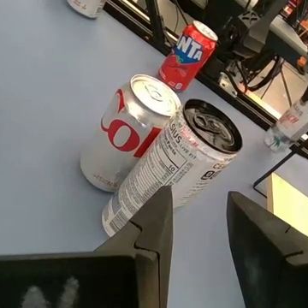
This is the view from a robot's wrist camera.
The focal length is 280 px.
### Along the tool's pointing axis, how far past the tip is the silver can at (x=126, y=128)?
148mm

### How far is the black-topped white can at (x=175, y=162) from the end of the gripper fingers?
95mm

### Align with the silver can at (x=126, y=128): left or right?
left

